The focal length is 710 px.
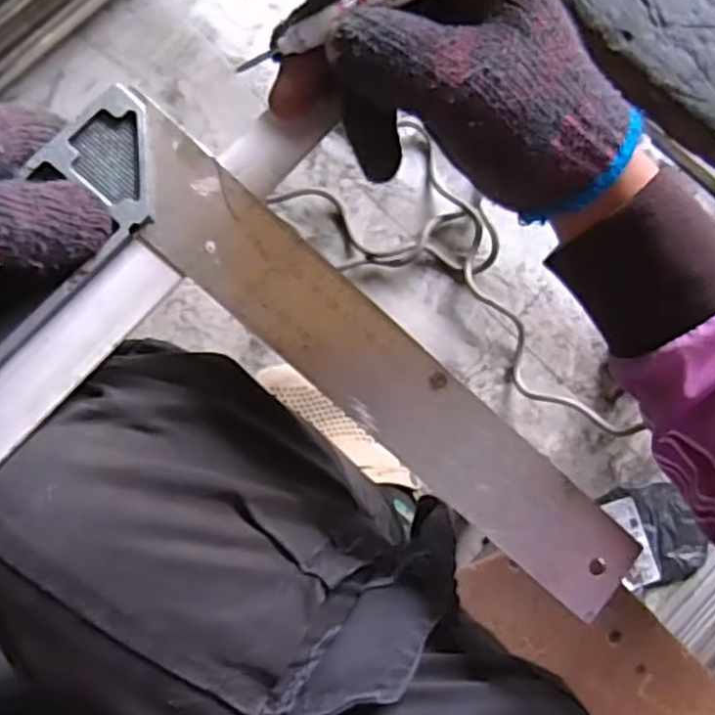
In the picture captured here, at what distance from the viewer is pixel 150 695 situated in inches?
11.70

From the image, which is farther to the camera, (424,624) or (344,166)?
(344,166)

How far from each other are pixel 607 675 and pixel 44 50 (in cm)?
75.3

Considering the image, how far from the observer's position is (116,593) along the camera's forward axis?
0.955 feet

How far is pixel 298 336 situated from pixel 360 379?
3.1 centimetres

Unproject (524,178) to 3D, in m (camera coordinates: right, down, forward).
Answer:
(0.064, -0.067, 0.260)

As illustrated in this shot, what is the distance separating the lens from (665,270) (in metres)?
0.26

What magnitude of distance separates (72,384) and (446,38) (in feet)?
0.63

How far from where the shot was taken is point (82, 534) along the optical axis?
286 millimetres

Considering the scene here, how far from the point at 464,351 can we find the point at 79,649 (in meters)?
0.52

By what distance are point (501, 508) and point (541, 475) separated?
2.3 cm

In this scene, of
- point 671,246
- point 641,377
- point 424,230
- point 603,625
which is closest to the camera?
point 671,246

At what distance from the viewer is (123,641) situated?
0.29 metres

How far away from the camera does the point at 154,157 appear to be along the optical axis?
0.30 meters

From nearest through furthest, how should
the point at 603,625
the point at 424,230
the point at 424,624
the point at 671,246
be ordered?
the point at 671,246 → the point at 424,624 → the point at 603,625 → the point at 424,230

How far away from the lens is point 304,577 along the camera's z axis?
0.31 metres

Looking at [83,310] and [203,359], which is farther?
[203,359]

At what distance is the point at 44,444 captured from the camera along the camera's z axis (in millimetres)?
295

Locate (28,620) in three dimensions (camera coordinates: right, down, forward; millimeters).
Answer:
(-123, 100, 297)

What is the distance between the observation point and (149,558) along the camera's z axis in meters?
0.29

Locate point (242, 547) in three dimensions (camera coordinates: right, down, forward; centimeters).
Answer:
(-4.5, 7.7, 30.3)

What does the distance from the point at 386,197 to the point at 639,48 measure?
1.351 ft
